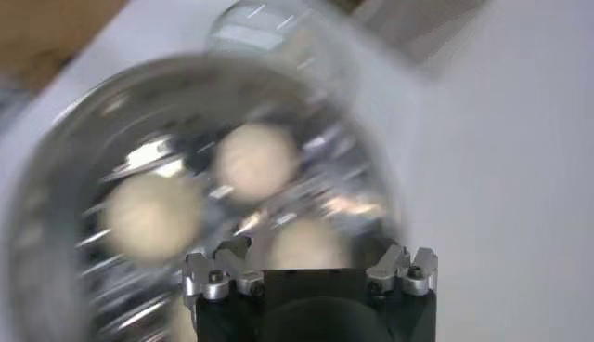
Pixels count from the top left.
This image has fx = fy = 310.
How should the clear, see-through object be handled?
Hold it gently but steadily, since it may be glass and could break.

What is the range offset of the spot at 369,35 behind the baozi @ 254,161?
roughly 41.1 cm

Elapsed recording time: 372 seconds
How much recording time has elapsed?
The elapsed recording time is 372 seconds.

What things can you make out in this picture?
Pale round items, a shiny metal pan or bowl, a clear glass-like object, and a gripper.

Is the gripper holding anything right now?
No, nothing can be seen held between its fingers.

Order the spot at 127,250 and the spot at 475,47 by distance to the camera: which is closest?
the spot at 127,250

